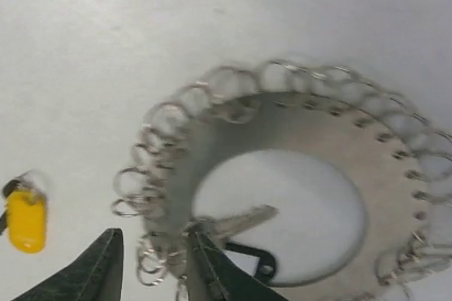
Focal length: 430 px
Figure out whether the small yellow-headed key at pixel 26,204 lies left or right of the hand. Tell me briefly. Should be left.
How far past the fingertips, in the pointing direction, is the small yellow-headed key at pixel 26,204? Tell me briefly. Around 6.8 cm forward.
